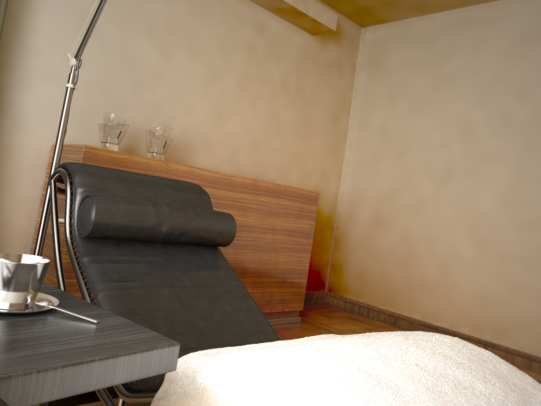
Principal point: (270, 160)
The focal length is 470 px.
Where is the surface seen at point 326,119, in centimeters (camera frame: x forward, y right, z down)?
(396, 48, -35)

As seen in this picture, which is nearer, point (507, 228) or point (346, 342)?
point (346, 342)

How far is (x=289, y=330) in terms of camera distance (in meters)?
2.94

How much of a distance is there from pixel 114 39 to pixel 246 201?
1198 millimetres

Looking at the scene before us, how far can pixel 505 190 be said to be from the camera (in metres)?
3.14

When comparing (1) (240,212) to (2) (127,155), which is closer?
(2) (127,155)

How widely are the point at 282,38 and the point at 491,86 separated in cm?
155

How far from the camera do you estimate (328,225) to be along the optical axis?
403 cm

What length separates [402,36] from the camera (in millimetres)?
3940

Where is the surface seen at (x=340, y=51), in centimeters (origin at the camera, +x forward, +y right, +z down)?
(406, 61, -96)

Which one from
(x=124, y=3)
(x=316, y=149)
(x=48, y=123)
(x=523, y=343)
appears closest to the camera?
(x=48, y=123)

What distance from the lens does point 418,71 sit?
377cm

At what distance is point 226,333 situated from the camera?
1.40 m

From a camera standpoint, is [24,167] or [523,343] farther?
[523,343]

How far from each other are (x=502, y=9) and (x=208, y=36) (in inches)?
83.6

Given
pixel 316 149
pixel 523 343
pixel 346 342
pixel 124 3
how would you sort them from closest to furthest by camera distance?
pixel 346 342, pixel 124 3, pixel 523 343, pixel 316 149

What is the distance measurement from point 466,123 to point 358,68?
1.17 meters

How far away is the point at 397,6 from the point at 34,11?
265 cm

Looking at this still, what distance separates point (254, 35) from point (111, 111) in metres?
1.24

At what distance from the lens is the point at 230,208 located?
2710 mm

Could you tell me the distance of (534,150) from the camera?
305 centimetres

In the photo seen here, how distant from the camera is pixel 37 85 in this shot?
2376 mm

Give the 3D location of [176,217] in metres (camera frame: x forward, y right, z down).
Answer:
(1.57, -0.32, 0.19)
